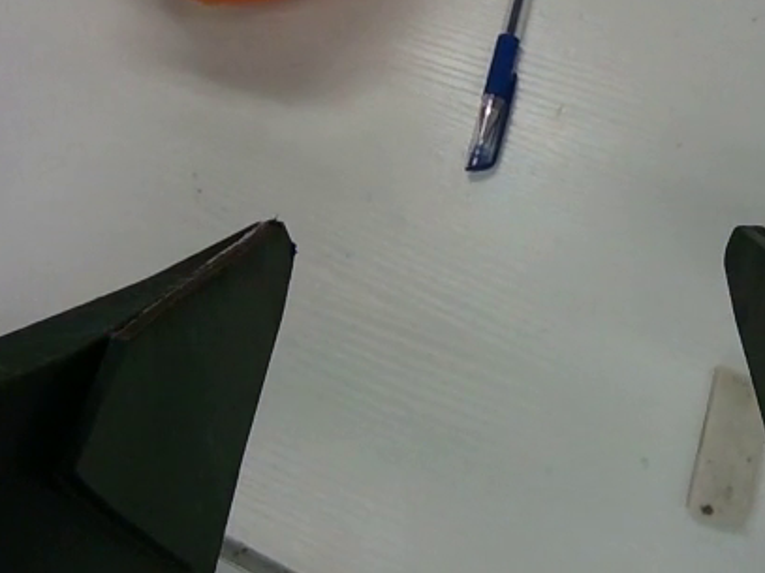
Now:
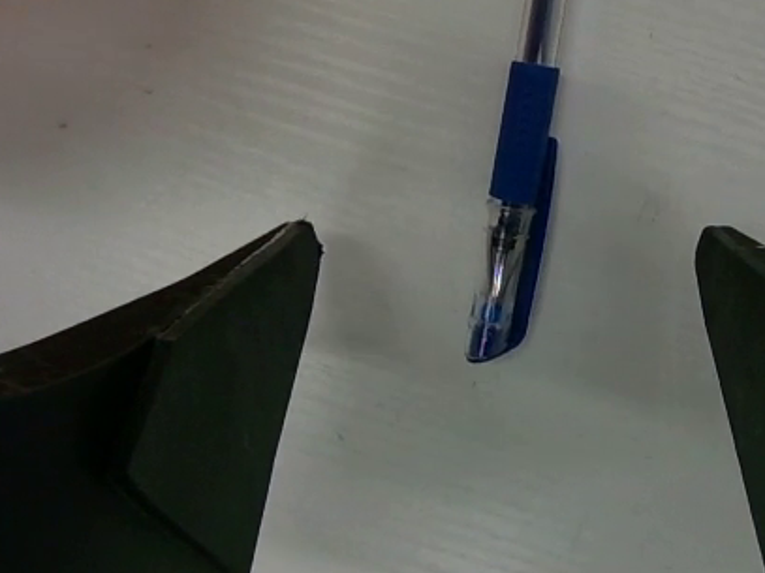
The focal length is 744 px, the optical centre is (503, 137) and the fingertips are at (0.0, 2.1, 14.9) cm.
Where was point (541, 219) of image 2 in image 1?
[507, 105]
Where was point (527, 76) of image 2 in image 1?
[505, 40]
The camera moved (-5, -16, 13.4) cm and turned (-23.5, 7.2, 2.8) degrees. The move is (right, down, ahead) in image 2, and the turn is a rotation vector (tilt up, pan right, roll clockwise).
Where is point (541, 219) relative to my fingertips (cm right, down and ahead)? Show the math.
In image 1: (507, 105)
Lens distortion: small
With the camera's turn undone = (507, 105) rotated by (23.5, -7.2, -2.8) degrees = (397, -225)
Parallax in y = -225 − 219 = -444 px
Pixels from centre = -225 − 137 = -362 px
Depth = (focal length × move down − pixels from centre × move ahead) ÷ parallax = (744 × (-16) − (-362) × 13.4) ÷ (-444) = (-11904 − (-4850.8)) ÷ (-444) = -7053.2 ÷ (-444) = 15.9 cm
Right of the camera = (x − centre x) × depth ÷ focal length = (541 − 503) × 15.9 ÷ 744 = 0.8 cm
Down from the camera = (y − centre y) × depth ÷ focal length = (219 − 137) × 15.9 ÷ 744 = 1.8 cm
From the fingertips = (right, down, depth) − fingertips = (0.8, 1.8, 15.9) − (0.0, 2.1, 14.9) = (0.8, -0.3, 1.0) cm
Between the fingers? maybe
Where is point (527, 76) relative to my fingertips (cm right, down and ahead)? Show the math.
In image 1: (505, 40)
Lens distortion: small
With the camera's turn undone = (505, 40) rotated by (23.5, -7.2, -2.8) degrees = (389, -309)
Parallax in y = -309 − 76 = -385 px
Pixels from centre = -309 − 137 = -446 px
Depth = (focal length × move down − pixels from centre × move ahead) ÷ parallax = (744 × (-16) − (-446) × 13.4) ÷ (-385) = (-11904 − (-5976.4)) ÷ (-385) = -5927.6 ÷ (-385) = 15.4 cm
Right of the camera = (x − centre x) × depth ÷ focal length = (527 − 503) × 15.4 ÷ 744 = 0.5 cm
Down from the camera = (y − centre y) × depth ÷ focal length = (76 − 137) × 15.4 ÷ 744 = -1.3 cm
From the fingertips = (right, down, depth) − fingertips = (0.5, -1.3, 15.4) − (0.0, 2.1, 14.9) = (0.5, -3.4, 0.5) cm
Between the fingers? no
